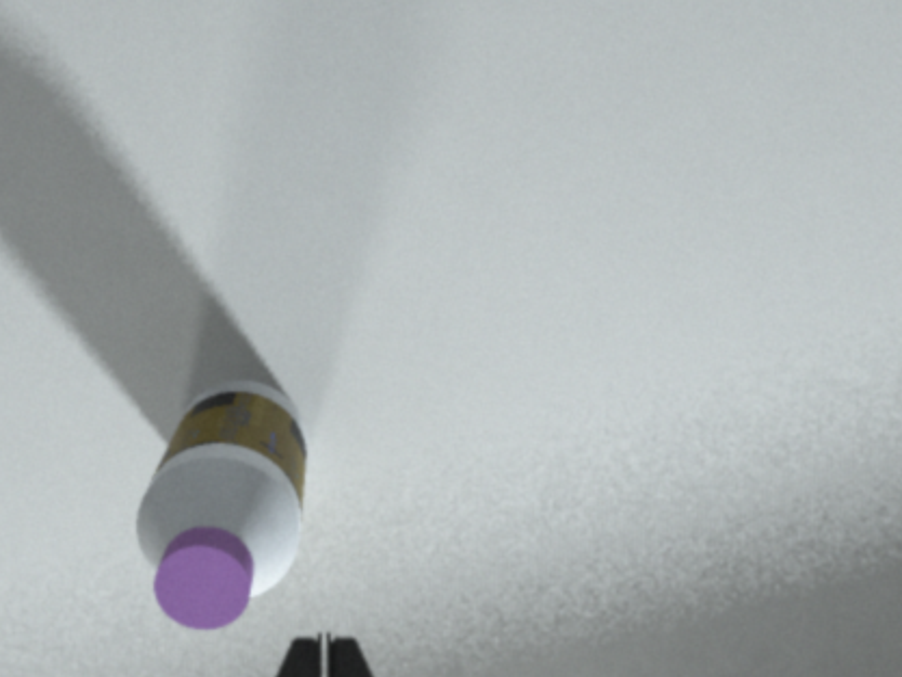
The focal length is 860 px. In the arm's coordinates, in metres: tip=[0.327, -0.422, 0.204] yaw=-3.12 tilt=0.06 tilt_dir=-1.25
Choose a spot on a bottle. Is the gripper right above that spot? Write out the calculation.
Bottle: pixel (226, 502)
Spot straight below the gripper: (333, 310)
Gap right in the image: about -0.034 m
Gap up in the image: about -0.040 m
Image right, in the arm's axes = (cos(yaw), sin(yaw)) = (cos(-3.12), sin(-3.12)) = (-1.000, -0.022)
Image up, in the arm's axes = (-sin(yaw), cos(yaw)) = (0.022, -1.000)
Move = gap right * image right + gap up * image up = -0.034 * (-1.000, -0.022) + (-0.040) * (0.022, -1.000) = (0.033, 0.041) m
New position = tip + move = (0.327, -0.422) + (0.033, 0.041) = (0.360, -0.381) m
Length of the move = sqrt(0.033^2 + 0.041^2) = 0.053 m
Lined up (within 0.02 m)? 0.053 >= 0.02, so no
